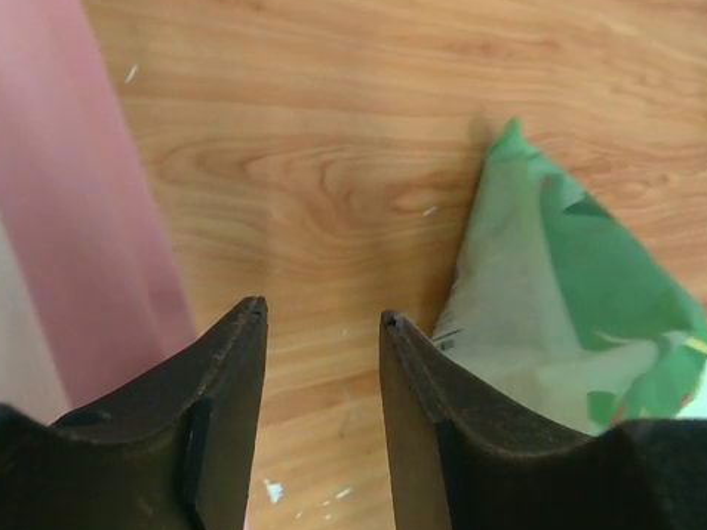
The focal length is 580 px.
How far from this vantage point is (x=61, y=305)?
0.666 ft

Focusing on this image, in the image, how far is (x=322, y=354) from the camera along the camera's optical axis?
277 mm

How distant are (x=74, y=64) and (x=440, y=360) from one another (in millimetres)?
170

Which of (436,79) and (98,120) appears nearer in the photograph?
(98,120)

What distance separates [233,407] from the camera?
0.335 ft

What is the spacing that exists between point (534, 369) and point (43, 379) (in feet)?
0.569

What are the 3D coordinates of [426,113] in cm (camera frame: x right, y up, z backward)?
(3.8, 8.0, -30.3)

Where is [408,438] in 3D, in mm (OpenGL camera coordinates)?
(9, -29, -99)

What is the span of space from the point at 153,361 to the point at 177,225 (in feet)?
0.180

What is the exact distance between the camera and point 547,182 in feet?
0.990

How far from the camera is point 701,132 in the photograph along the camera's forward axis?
0.497 metres

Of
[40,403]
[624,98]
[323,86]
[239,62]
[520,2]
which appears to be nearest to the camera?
[40,403]

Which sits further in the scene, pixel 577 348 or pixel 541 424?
pixel 577 348

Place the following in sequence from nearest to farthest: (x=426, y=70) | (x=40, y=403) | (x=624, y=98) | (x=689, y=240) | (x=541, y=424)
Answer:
(x=541, y=424) → (x=40, y=403) → (x=426, y=70) → (x=624, y=98) → (x=689, y=240)

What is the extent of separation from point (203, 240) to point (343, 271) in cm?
7.3

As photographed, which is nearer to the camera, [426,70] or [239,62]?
[239,62]

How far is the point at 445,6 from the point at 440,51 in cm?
2.4

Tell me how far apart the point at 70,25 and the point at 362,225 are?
0.498 ft

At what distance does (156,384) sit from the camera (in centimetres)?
9.0

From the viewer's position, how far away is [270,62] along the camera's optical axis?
24.5cm

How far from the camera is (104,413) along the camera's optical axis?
0.075 m

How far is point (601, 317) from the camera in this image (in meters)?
0.250

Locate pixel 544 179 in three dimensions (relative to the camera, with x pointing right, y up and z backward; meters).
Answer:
(0.099, 0.044, -0.303)
